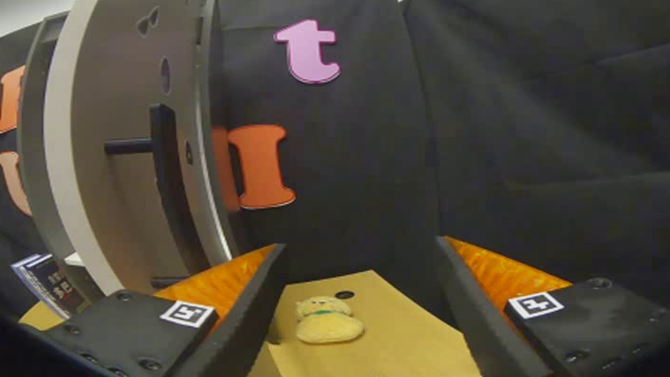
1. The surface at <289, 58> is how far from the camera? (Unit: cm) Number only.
87.3
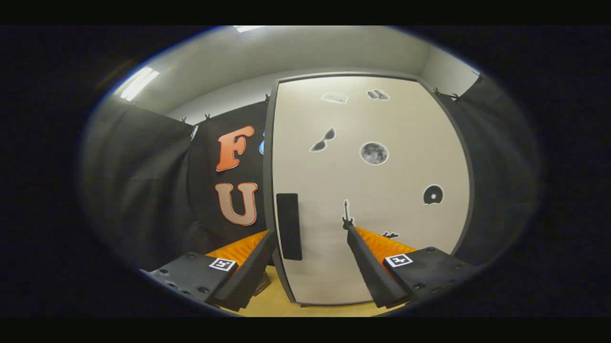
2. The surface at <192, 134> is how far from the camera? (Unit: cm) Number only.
100.4
